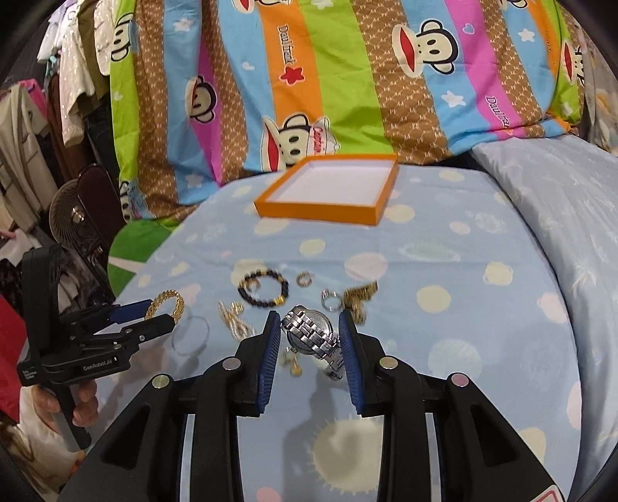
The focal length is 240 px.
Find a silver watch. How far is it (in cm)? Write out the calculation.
Location: (313, 334)
Endpoints: (307, 355), (330, 321)
Apparent span = √((330 − 307)² + (355 − 321)²) = 41 px
Actual span ≈ 2.2 cm
Distance from the camera = focal length × actual span ÷ apparent span = 240 × 2.2 ÷ 41 = 12.9 cm
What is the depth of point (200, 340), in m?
0.241
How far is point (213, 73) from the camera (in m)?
0.581
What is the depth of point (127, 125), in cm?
46.3
